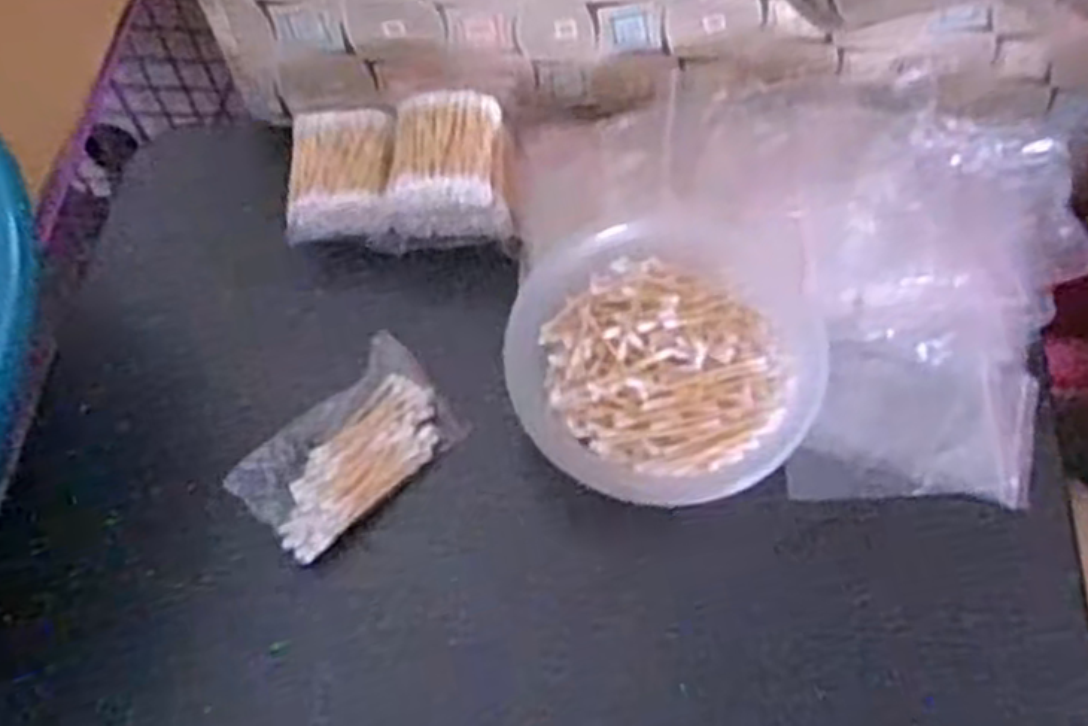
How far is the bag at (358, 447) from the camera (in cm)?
58.0
